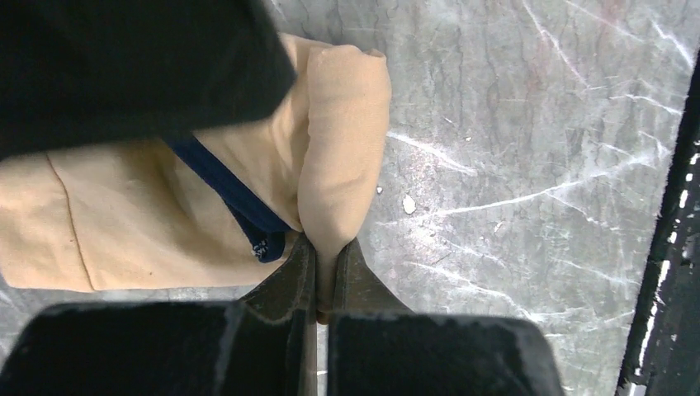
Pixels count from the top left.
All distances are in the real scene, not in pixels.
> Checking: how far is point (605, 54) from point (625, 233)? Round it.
Approximately 9 centimeters.
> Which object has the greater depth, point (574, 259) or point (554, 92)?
Point (574, 259).
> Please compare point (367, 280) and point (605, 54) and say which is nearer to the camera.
Point (367, 280).
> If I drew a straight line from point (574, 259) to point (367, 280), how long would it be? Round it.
Approximately 14 centimeters.
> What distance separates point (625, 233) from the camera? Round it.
Approximately 18 centimeters.
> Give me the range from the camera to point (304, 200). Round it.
Approximately 13 centimeters.
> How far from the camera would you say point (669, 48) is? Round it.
Approximately 16 centimeters.
